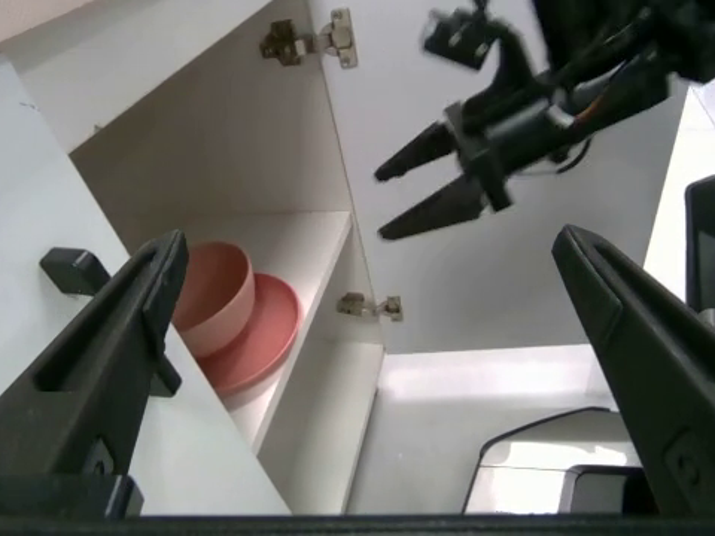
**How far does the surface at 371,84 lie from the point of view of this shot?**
The surface at 371,84 lies at roughly 56.9 centimetres from the camera.

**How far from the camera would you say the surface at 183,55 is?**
Looking through the camera, the surface at 183,55 is about 32.1 centimetres away.

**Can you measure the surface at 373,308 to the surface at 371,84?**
As the crow flies, the surface at 373,308 to the surface at 371,84 is 36.1 centimetres.

